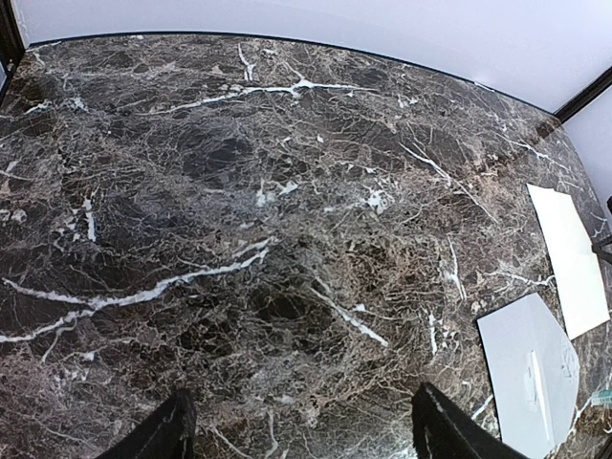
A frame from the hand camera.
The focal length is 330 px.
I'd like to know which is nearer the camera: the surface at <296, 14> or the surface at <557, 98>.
surface at <296, 14>

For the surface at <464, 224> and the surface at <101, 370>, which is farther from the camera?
surface at <464, 224>

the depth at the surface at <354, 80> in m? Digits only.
0.391

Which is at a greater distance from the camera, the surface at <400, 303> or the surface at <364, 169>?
surface at <364, 169>

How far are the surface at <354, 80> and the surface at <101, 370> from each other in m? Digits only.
0.414

